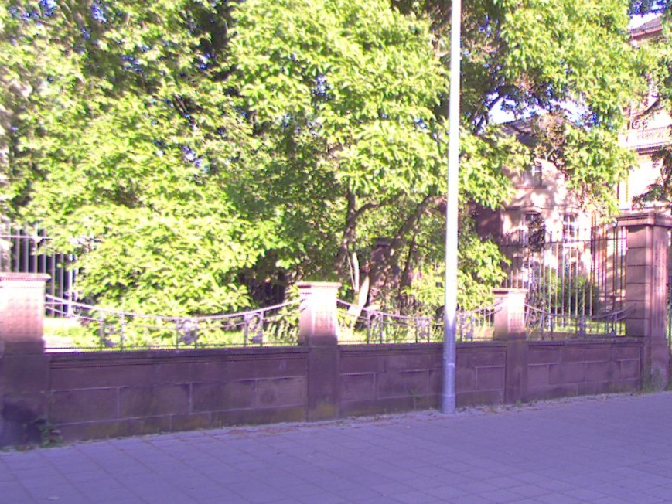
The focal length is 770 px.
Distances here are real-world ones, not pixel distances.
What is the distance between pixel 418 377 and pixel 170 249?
144 inches

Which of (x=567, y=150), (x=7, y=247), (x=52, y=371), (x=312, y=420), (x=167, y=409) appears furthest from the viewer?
(x=7, y=247)

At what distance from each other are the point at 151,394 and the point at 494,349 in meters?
4.48

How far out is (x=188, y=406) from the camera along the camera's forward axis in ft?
26.1

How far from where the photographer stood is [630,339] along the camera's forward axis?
1146 centimetres

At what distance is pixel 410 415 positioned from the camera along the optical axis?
878 centimetres

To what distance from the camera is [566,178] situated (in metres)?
11.1

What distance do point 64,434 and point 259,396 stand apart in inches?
75.2

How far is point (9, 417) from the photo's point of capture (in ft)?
23.5

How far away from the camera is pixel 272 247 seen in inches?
475

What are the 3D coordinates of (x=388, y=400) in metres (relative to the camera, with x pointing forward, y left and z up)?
(9.17, -0.64, -1.72)

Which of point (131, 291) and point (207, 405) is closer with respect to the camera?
point (207, 405)

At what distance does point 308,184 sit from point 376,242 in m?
5.72

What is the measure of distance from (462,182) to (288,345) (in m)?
3.25

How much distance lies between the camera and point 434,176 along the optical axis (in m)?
10.3

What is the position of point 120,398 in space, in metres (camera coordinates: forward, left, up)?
(7.67, 2.01, -1.35)

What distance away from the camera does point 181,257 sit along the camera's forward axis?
10411 mm

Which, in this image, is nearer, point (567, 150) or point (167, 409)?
point (167, 409)

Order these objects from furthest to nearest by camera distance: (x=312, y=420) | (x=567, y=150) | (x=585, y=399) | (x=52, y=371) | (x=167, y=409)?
(x=567, y=150)
(x=585, y=399)
(x=312, y=420)
(x=167, y=409)
(x=52, y=371)

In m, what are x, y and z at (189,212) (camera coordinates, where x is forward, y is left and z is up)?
(11.55, 2.04, 0.52)

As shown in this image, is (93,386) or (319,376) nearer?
(93,386)

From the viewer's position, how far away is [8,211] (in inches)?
825

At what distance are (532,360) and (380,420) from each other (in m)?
2.92
